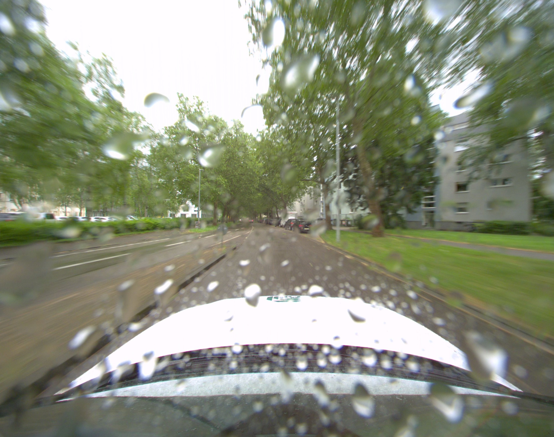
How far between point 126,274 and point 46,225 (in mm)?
12826

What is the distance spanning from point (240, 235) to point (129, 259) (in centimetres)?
1149

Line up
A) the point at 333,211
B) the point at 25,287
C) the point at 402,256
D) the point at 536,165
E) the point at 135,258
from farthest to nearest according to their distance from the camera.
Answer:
the point at 333,211
the point at 536,165
the point at 135,258
the point at 402,256
the point at 25,287

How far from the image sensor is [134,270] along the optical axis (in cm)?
556

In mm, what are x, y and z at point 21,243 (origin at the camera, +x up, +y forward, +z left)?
(-1377, 11181, 14004)

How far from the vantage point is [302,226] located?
22.9 metres

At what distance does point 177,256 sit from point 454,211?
111ft

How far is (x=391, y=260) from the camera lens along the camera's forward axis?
6088mm

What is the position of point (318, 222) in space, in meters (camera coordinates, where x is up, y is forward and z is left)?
(-0.59, 25.94, -4.65)

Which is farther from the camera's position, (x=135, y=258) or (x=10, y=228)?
(x=10, y=228)

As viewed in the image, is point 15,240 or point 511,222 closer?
point 15,240

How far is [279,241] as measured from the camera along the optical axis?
45.6ft

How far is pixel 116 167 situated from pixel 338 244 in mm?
20870

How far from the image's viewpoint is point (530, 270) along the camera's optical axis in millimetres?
5127

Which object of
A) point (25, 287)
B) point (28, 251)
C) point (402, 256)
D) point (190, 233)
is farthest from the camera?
point (190, 233)

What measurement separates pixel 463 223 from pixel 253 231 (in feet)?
89.8

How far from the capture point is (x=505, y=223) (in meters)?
22.8

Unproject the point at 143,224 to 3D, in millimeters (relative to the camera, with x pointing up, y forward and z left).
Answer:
(-759, 22437, 14882)

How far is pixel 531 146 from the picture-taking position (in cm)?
2039

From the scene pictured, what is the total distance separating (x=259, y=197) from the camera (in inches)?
2665

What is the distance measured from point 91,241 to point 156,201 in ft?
168

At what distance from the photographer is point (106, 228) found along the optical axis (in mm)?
17581

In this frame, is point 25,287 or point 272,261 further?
point 272,261
